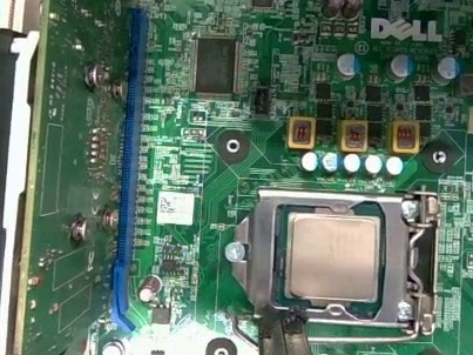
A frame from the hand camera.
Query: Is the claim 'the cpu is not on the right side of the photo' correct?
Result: No
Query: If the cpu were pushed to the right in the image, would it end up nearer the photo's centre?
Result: No
